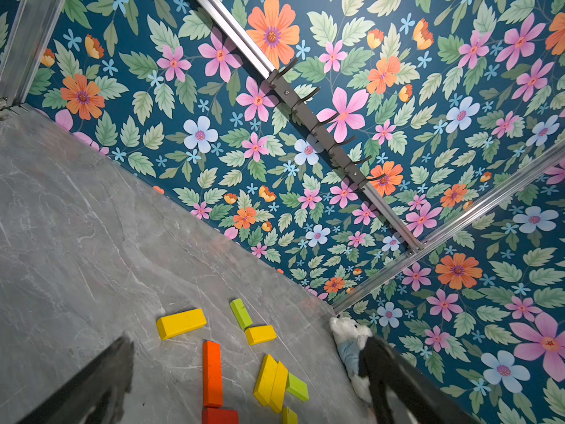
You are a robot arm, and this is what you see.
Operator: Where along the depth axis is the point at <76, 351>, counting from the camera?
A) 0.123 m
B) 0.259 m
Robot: B) 0.259 m
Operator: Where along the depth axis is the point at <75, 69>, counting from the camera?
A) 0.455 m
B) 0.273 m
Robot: A) 0.455 m
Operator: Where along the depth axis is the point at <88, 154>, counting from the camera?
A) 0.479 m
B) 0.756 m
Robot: A) 0.479 m
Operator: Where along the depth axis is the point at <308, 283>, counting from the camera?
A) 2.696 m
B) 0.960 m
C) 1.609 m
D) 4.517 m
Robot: B) 0.960 m
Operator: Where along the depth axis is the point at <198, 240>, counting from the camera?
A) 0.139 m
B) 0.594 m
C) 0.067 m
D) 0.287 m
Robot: B) 0.594 m
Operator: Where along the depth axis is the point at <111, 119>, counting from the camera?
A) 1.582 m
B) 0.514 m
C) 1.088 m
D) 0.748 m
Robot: B) 0.514 m
